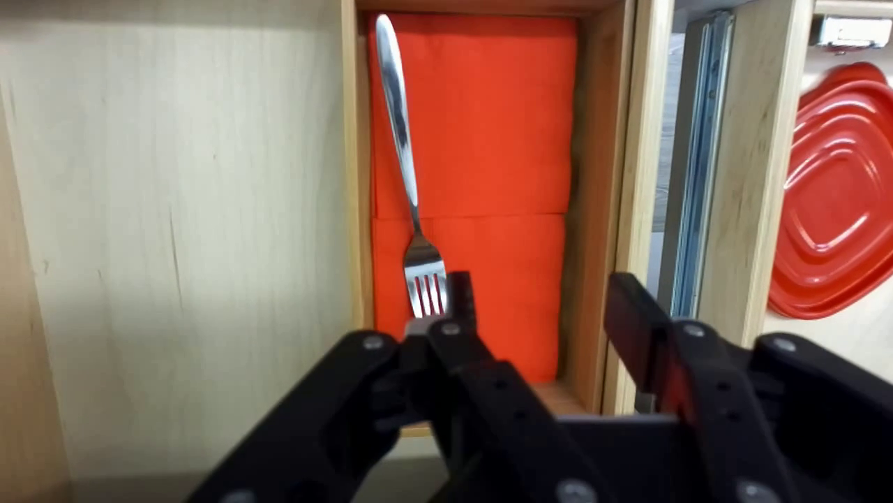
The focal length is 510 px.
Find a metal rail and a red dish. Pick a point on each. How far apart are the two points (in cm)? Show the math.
Metal rail: at (700, 161), depth ~ 33.5 cm
Red dish: at (834, 188), depth ~ 37.1 cm
Offset across the image ~ 11.6 cm
Depth offset = 37.1 - 33.5 = 3.6 cm
Total distance = sqrt(offset across the image**2 + depth offset**2) = sqrt(11.6**2 + 3.6**2) = 12.1 cm
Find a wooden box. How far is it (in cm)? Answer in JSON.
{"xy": [352, 175], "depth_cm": 27.6}
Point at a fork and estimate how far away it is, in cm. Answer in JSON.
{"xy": [407, 164], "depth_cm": 30.9}
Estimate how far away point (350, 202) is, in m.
0.28
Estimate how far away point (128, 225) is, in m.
0.32
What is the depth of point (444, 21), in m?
0.30
